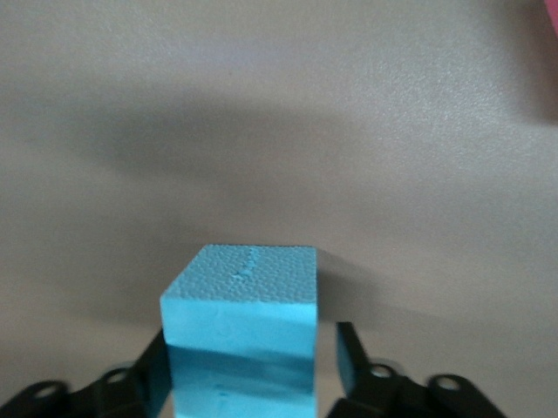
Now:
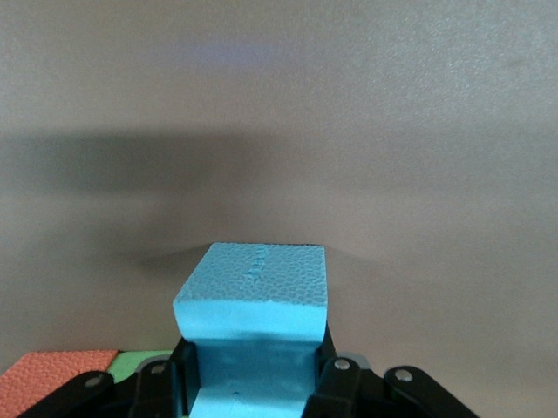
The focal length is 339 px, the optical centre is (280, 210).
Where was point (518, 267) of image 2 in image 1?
[56, 312]
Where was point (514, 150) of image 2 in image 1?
[38, 211]
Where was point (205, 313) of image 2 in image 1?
moved
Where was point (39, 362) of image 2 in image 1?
out of view
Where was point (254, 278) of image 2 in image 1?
moved
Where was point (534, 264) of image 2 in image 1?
[68, 313]
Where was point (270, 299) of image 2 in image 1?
moved
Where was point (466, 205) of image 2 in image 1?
[6, 248]
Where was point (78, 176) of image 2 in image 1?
out of view
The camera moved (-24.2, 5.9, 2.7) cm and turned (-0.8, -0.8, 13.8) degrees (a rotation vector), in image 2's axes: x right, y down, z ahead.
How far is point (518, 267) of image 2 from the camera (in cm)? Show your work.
Match in image 1: (56, 312)
Lens distortion: small
Corrected for the turn = (56, 312) rotated by (0.8, 0.8, -13.8) degrees = (94, 355)
Parallax in x = 94 - 518 = -424 px
Pixels from centre = 94 - 280 = -186 px
Depth = (focal length * move right - pixels from centre * move ahead) / parallax = (339 * (-24.2) - (-186) * 2.7) / (-424) = (-8203.8 - (-502.2)) / (-424) = -7701.6 / (-424) = 18.2 cm
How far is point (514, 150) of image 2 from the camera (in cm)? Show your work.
Match in image 1: (38, 211)
Lens distortion: small
Corrected for the turn = (38, 211) rotated by (0.8, 0.8, -13.8) degrees = (52, 263)
Parallax in x = 52 - 514 = -462 px
Pixels from centre = 52 - 280 = -228 px
Depth = (focal length * move right - pixels from centre * move ahead) / parallax = (339 * (-24.2) - (-228) * 2.7) / (-462) = (-8203.8 - (-615.6)) / (-462) = -7588.2 / (-462) = 16.4 cm
